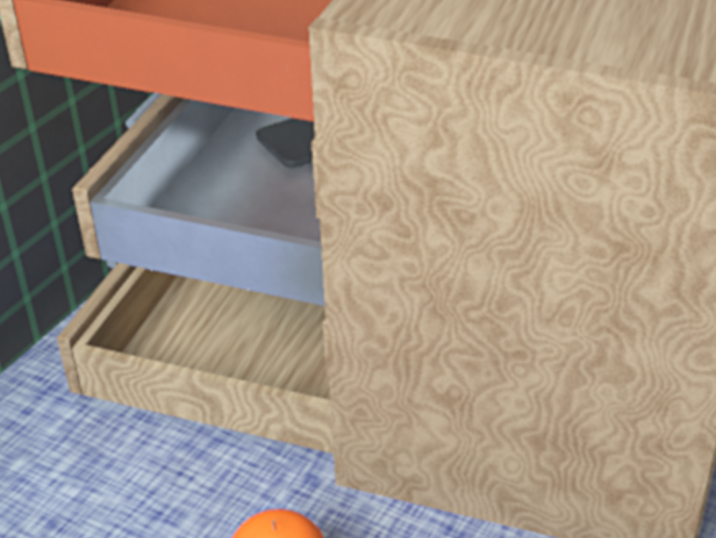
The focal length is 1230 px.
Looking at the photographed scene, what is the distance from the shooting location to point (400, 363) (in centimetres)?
96.2

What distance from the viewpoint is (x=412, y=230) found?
87.8cm

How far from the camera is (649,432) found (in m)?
0.92

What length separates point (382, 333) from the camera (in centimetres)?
95.0

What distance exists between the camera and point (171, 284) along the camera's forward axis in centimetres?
127.5

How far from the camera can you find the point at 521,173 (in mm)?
816

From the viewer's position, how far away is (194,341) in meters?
1.21

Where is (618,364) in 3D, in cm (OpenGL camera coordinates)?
(19.0, -7.0, -88.7)

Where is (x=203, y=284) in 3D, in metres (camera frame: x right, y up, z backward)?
(-0.156, -0.016, -1.277)

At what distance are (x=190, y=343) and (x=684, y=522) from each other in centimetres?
50.4

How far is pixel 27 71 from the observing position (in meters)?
1.17

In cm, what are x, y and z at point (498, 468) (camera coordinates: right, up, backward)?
(11.5, -16.3, -99.7)

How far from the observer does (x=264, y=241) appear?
0.96 meters
